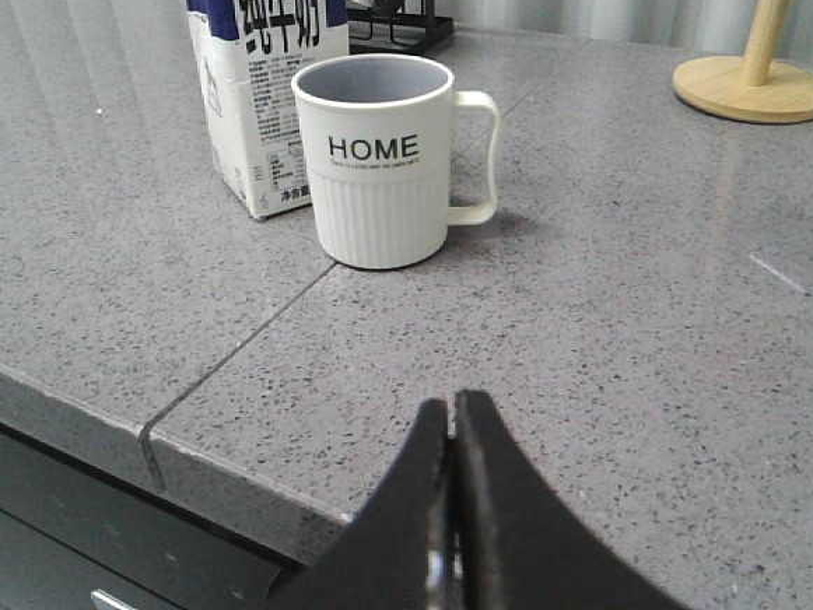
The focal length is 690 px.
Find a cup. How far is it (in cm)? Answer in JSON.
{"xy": [374, 112], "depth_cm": 32.4}
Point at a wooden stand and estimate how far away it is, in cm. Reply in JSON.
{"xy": [753, 88], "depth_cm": 57.8}
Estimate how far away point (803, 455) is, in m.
0.273
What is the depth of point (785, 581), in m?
0.230
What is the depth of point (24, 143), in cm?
52.1
